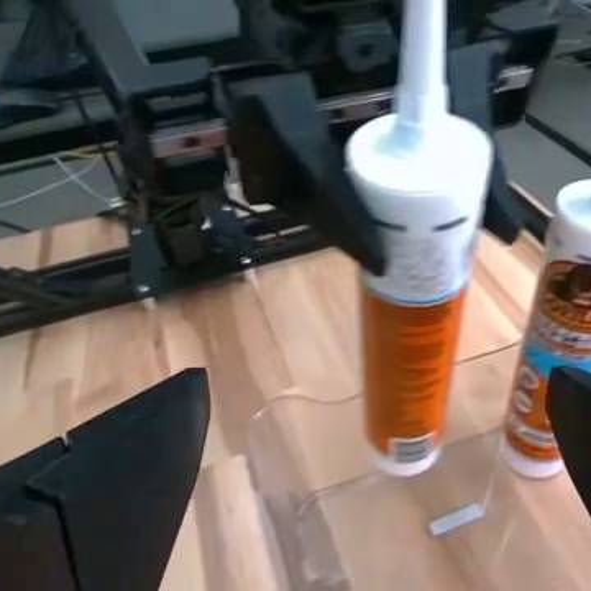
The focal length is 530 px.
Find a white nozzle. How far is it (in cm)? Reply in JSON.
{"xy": [421, 96], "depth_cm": 16.4}
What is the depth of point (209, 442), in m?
0.42
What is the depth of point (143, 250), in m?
0.58
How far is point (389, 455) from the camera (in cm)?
27.5
